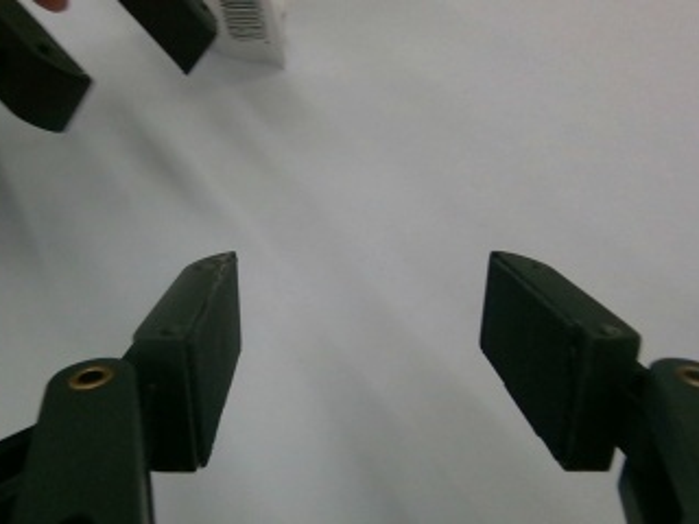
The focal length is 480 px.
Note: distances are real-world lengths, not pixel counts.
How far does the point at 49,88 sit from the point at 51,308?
8.9 centimetres

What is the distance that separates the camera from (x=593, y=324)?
0.075 meters

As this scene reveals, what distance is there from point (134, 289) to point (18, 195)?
3.82 inches

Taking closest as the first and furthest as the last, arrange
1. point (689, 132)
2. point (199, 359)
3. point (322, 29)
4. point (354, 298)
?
point (199, 359)
point (354, 298)
point (689, 132)
point (322, 29)

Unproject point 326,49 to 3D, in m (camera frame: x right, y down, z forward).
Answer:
(-0.015, -0.133, 0.296)

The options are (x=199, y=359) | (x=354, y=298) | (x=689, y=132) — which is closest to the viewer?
(x=199, y=359)

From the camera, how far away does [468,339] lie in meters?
0.178

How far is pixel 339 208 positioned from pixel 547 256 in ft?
0.297

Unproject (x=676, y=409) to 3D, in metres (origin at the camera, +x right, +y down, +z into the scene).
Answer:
(0.042, 0.019, 0.063)

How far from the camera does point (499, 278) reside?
0.312ft

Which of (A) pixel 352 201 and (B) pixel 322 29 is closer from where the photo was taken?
(A) pixel 352 201

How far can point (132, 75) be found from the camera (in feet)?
0.947

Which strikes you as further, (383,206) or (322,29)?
(322,29)

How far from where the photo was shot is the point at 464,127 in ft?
0.810

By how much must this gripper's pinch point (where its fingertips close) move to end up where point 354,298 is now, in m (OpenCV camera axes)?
(-0.001, 0.008, 0.078)

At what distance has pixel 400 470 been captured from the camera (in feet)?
0.502

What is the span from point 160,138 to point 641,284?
0.238 metres

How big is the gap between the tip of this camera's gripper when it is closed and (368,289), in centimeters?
8.0

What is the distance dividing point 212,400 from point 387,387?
0.332ft

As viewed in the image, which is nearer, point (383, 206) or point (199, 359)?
point (199, 359)

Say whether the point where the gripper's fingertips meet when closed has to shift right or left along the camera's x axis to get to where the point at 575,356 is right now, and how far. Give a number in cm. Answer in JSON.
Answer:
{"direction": "right", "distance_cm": 3.2}

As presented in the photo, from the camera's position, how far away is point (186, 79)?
0.929 ft

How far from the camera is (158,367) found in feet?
0.224

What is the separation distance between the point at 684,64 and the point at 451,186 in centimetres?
16.3

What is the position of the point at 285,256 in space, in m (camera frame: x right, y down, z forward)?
(-0.028, -0.002, 0.203)

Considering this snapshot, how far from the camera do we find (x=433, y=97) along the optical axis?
26.3cm

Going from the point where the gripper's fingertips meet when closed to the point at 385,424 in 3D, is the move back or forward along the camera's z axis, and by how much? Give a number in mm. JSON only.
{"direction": "forward", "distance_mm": 49}
